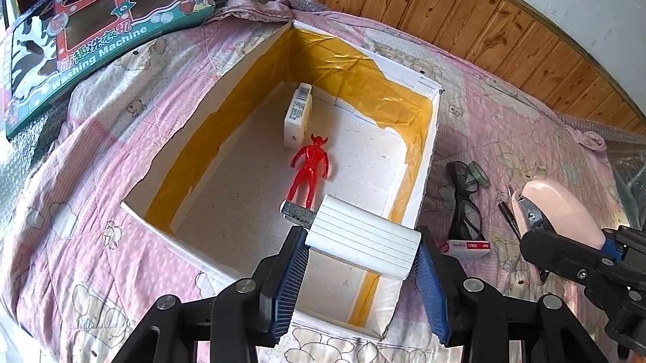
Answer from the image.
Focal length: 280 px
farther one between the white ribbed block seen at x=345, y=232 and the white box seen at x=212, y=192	The white box
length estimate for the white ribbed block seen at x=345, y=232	0.041 m
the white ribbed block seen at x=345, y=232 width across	0.021 m
